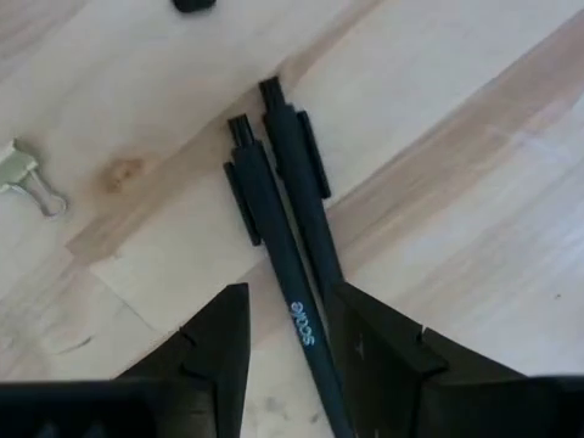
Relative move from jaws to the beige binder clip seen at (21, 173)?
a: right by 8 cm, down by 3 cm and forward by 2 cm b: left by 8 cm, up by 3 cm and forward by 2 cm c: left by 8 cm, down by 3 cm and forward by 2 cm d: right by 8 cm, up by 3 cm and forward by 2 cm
b

